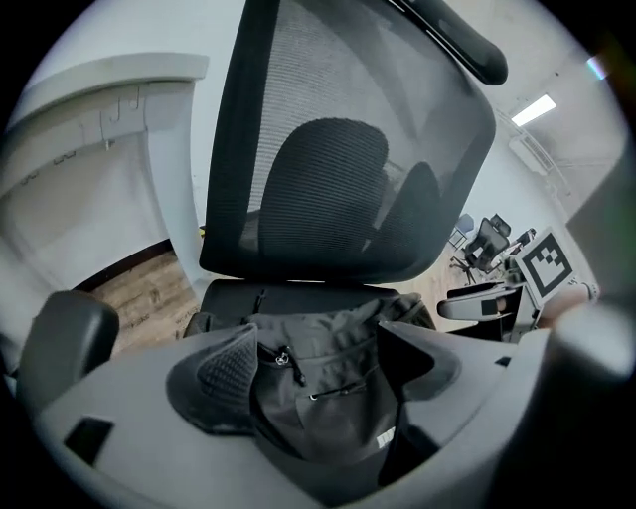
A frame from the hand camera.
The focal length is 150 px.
If I'm looking through this camera, how far away is point (x=428, y=214)?

0.231 m

What depth does the camera see point (x=309, y=170) at?

0.159 m

Compute the depth of point (x=435, y=286) in camera coordinates.

1.343 m

Range to point (x=407, y=270)?

0.317 m

Let me check the distance from point (x=435, y=286) to point (x=428, y=214).

1.597 m

